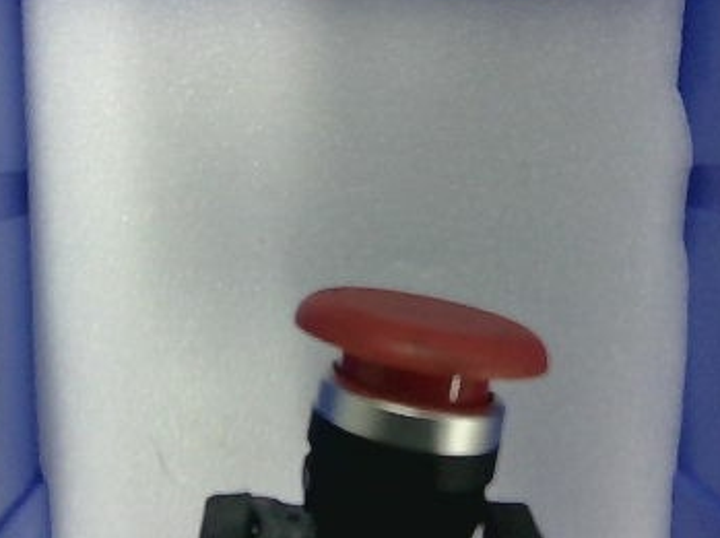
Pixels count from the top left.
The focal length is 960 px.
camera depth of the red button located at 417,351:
14.4 cm.
